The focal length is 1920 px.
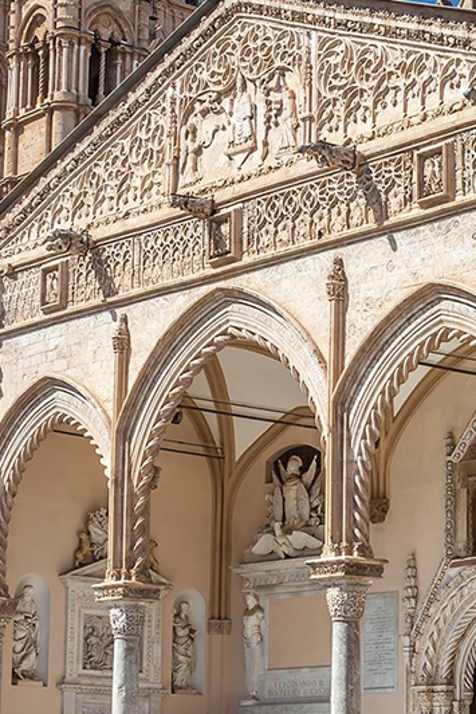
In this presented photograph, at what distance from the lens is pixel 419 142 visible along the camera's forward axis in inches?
973

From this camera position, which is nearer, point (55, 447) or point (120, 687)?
point (120, 687)

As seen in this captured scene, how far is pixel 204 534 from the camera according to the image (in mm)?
34838

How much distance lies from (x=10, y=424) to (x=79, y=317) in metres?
2.47

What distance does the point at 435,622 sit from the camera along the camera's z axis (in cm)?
2945

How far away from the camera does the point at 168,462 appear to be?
112ft

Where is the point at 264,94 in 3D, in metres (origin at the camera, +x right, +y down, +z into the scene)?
(0.39, -3.79, 27.66)

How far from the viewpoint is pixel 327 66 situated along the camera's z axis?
2657 cm

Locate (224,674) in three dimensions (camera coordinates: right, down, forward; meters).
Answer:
(-0.24, 5.60, 34.56)

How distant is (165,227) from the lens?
28.9m

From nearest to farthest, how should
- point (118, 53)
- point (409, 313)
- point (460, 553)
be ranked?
point (409, 313) → point (460, 553) → point (118, 53)

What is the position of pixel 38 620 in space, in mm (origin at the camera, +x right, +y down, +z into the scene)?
(-3394, 4465, 33141)

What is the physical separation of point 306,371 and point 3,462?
25.7ft

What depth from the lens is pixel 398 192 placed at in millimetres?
24937

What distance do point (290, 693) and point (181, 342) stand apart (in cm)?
788

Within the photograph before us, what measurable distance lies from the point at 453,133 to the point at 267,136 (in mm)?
3972

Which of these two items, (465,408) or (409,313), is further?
(465,408)

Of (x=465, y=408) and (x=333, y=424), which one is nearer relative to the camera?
(x=333, y=424)

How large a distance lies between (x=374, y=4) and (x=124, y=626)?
9.68 metres

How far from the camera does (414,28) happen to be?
82.5ft

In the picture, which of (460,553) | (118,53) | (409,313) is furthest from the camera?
(118,53)

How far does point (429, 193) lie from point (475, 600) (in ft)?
24.0

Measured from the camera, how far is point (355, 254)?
25388 millimetres
